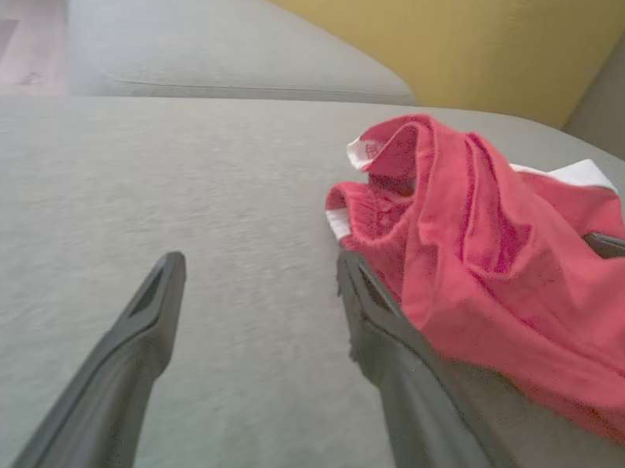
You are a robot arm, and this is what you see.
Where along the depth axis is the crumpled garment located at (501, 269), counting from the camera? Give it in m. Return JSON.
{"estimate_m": 0.141}

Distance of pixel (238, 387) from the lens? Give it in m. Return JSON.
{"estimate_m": 0.126}

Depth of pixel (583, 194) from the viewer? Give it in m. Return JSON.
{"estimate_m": 0.220}

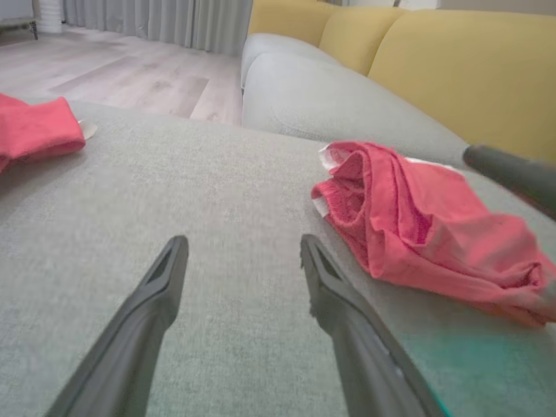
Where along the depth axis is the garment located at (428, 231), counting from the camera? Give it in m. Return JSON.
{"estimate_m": 0.168}

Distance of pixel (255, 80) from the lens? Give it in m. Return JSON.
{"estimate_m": 1.081}

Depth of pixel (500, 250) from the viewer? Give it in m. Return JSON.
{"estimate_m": 0.181}

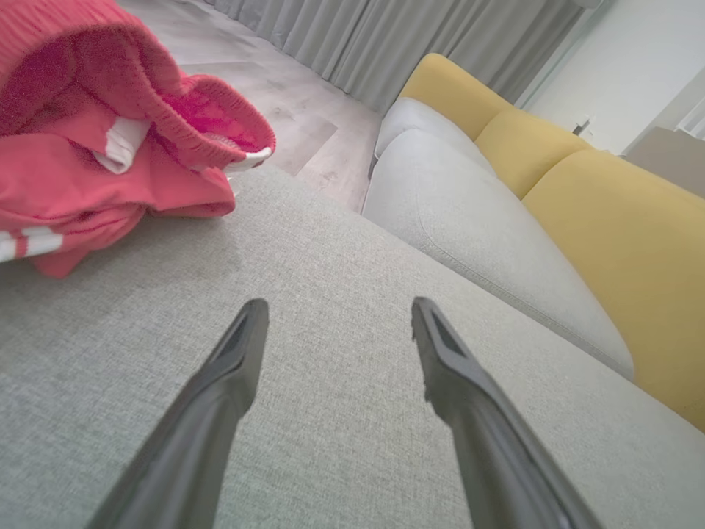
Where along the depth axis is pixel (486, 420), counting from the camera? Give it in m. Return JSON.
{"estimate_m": 0.067}

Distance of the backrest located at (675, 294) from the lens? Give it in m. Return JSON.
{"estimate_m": 0.771}

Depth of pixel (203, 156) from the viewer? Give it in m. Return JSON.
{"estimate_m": 0.191}

